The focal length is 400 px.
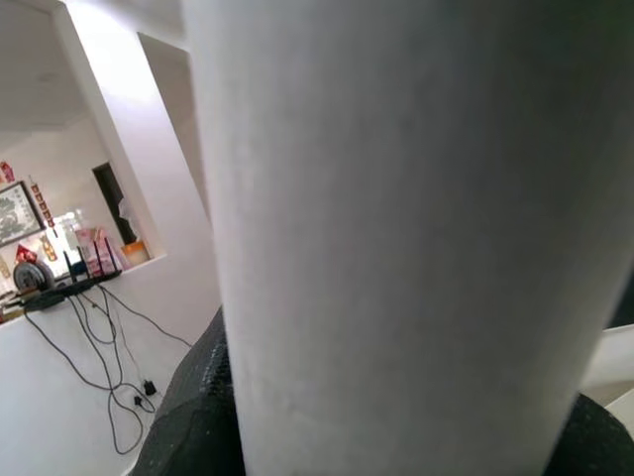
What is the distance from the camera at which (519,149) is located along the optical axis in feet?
0.154

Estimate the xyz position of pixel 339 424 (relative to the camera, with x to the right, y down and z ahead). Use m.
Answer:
(0.003, 0.028, 0.059)

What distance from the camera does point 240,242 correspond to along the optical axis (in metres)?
0.060

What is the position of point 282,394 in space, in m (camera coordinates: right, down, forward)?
(-0.005, 0.025, 0.061)

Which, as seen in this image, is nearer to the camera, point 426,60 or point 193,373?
point 426,60

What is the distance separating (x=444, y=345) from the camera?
0.053 meters

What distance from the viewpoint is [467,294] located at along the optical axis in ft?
0.169

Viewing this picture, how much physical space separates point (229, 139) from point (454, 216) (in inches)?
1.25

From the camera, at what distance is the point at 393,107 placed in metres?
0.048

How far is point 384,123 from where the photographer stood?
4.8 centimetres

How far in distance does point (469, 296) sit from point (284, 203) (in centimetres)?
2.7

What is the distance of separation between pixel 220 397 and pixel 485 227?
0.048 meters

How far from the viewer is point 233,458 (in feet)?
0.200

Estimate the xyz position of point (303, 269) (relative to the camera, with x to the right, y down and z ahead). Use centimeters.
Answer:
(-0.2, 0.5, 5.5)

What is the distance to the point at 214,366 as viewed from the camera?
0.068 m

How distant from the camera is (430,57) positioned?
46 millimetres

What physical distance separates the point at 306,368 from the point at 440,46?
0.046m
